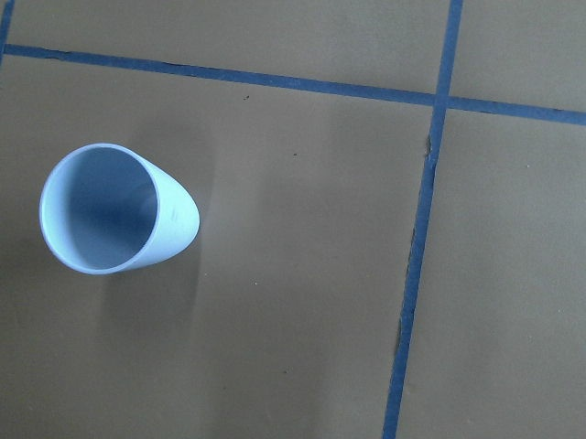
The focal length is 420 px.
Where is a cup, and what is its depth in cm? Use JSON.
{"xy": [114, 214], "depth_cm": 33.6}
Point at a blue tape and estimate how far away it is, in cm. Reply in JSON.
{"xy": [450, 40], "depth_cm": 34.5}
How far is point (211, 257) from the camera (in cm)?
35.1
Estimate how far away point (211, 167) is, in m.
0.358
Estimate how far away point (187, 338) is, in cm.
34.8
